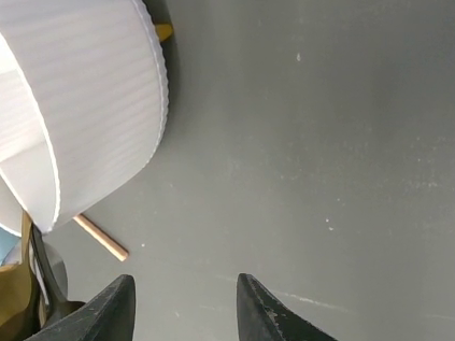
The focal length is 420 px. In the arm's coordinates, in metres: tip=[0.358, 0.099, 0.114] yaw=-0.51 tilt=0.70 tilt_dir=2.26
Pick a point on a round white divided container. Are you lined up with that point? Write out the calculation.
Round white divided container: pixel (67, 82)
Going straight down, the gripper lands at: (309, 173)
Error right in the picture: about -0.074 m
Error up in the picture: about 0.051 m
Picture right, in the arm's axes = (cos(yaw), sin(yaw)) = (cos(-0.51), sin(-0.51)) = (0.873, -0.488)
Picture up, in the arm's axes = (-sin(yaw), cos(yaw)) = (0.488, 0.873)
Move = error right * picture right + error up * picture up = -0.074 * (0.873, -0.488) + 0.051 * (0.488, 0.873) = (-0.040, 0.081) m
New position = tip + move = (0.358, 0.099) + (-0.040, 0.081) = (0.318, 0.180) m
Length of the move = sqrt((-0.040)^2 + 0.081^2) = 0.090 m
Lined up (within 0.02 m)? 0.090 >= 0.02, so no
